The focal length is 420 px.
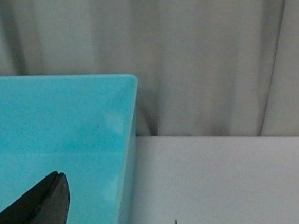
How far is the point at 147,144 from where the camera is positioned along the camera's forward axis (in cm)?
51.5

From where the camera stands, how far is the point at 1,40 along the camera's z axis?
450mm

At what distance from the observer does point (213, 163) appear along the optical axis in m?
0.484

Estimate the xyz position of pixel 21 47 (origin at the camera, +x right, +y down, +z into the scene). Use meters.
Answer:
(-0.140, -0.072, 0.478)

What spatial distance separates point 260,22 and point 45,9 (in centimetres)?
22.0

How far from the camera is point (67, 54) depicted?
463 mm

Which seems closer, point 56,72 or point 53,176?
point 53,176

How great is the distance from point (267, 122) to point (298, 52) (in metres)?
0.105

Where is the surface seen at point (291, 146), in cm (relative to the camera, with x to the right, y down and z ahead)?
(17.1, 4.2, 49.9)

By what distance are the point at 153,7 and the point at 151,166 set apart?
17.6 cm

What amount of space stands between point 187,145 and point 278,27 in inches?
6.92

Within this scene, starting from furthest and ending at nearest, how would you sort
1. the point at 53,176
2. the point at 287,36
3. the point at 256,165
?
the point at 256,165 → the point at 287,36 → the point at 53,176

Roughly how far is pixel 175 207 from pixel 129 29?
0.635ft

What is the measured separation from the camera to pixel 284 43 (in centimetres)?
43.1

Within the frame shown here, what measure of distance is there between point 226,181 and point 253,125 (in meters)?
0.090

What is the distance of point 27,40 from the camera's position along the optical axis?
472mm

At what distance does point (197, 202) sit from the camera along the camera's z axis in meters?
0.439

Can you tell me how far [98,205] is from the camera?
1.438ft

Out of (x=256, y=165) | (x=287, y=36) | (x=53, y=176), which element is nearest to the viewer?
(x=53, y=176)

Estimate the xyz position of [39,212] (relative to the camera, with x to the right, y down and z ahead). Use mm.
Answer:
(-22, 20, 88)

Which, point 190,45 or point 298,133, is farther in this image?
point 298,133

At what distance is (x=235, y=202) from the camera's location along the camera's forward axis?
0.436m
